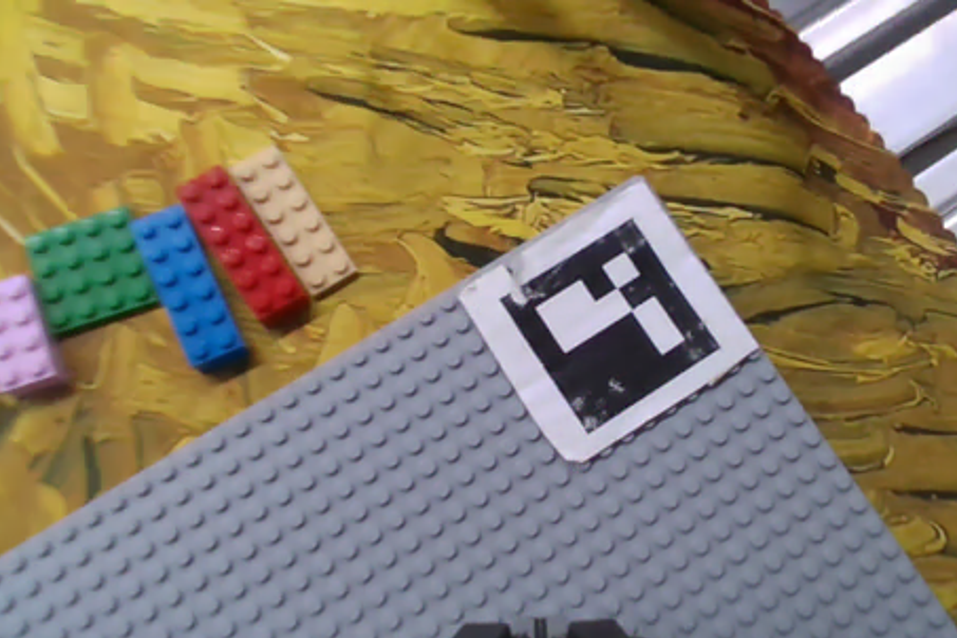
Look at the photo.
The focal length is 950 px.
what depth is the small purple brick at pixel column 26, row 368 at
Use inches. Approximately 10.9 in.
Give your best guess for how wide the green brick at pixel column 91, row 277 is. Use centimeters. 3.1 cm, roughly.
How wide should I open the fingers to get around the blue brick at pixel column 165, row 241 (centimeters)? Something like 1.6 cm.
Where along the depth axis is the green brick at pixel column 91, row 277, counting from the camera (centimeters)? Looks like 28.9 cm.
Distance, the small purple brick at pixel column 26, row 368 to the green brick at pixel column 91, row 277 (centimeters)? 3.3 cm or so.
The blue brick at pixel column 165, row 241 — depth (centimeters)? 28.7 cm from the camera.
